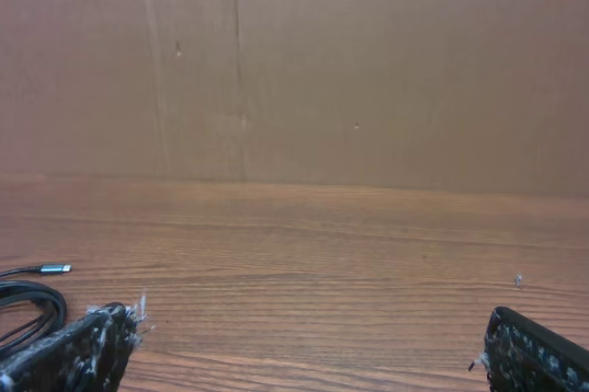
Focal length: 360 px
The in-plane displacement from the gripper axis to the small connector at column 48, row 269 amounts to 31 centimetres left and 18 centimetres down.
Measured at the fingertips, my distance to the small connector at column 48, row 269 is 44 centimetres.
